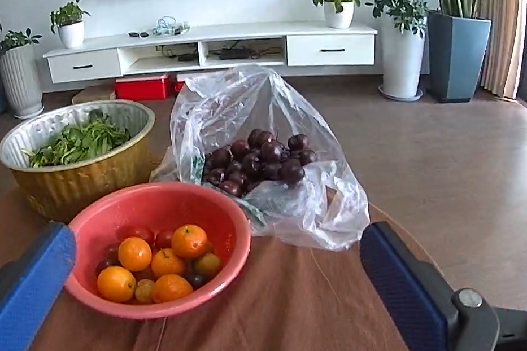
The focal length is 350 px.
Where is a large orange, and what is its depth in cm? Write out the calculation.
Pixel: (188, 240)
Edges: (171, 241), (208, 241)
Span in the image = 208 - 171 = 37 px
Physical span ≈ 3.7 cm
Distance = focal length · physical span / span in the image = 350 · 3.7 / 37 = 35.0 cm
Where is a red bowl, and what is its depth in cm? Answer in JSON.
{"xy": [160, 206], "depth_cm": 40.7}
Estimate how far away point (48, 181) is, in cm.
39.3
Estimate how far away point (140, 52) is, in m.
2.248
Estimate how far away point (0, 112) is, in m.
2.288
